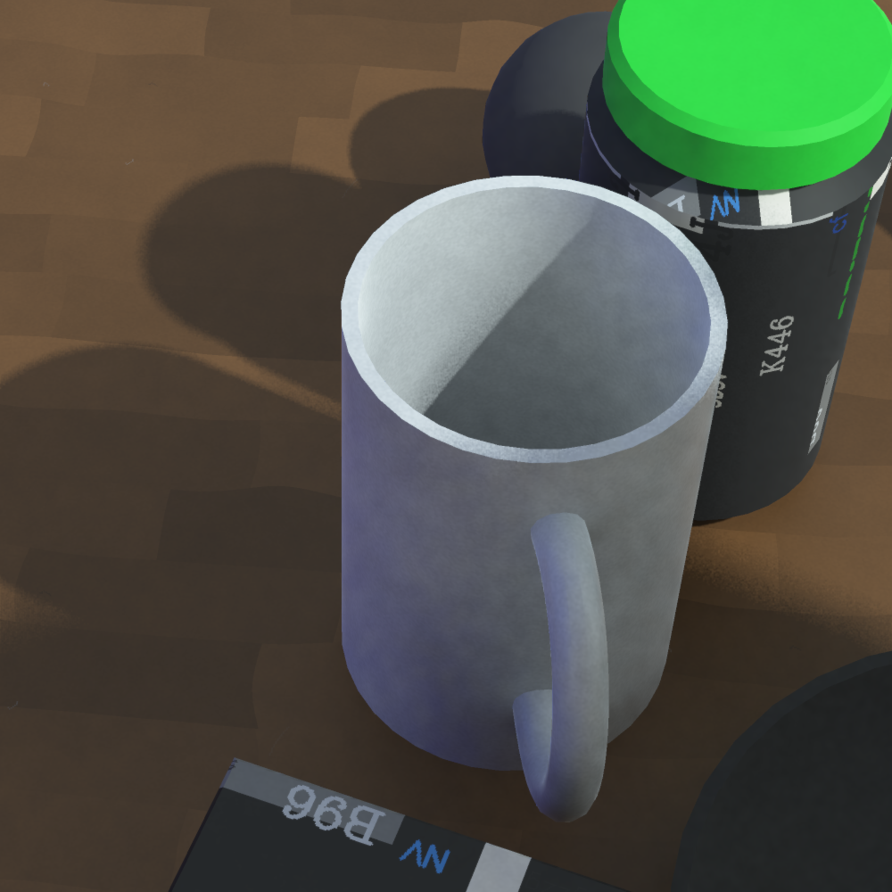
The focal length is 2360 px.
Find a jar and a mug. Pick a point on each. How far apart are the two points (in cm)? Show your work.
Jar: pixel (755, 198), depth ≈ 44.3 cm
Mug: pixel (482, 524), depth ≈ 41.8 cm
Gap in the image plane ≈ 8.0 cm
Depth gap = 44.3 − 41.8 = 2.5 cm
Total distance = √(gap in the image plane² + depth gap²) = √(8.0² + 2.5²) = 8.4 cm
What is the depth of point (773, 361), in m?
0.477
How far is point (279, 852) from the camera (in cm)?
39.5
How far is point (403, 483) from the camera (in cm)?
42.1
